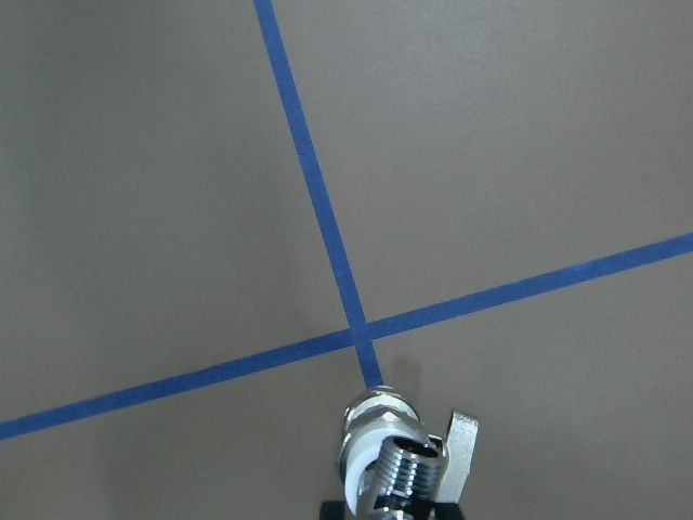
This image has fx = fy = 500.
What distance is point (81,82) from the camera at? 29.6 cm.
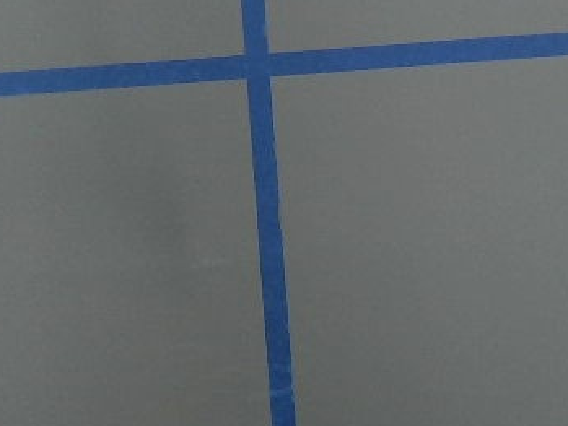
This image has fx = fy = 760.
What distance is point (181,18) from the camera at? 32.5 cm.
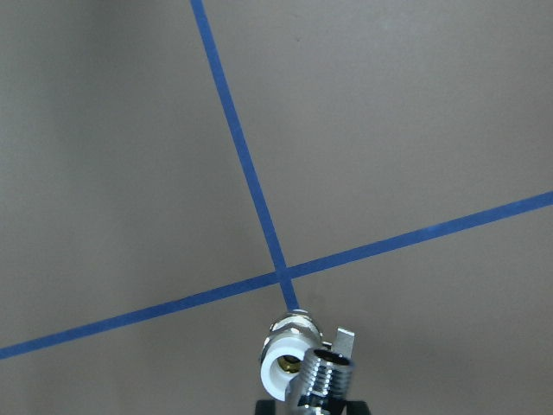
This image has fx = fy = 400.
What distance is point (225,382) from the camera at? 34.2 cm.
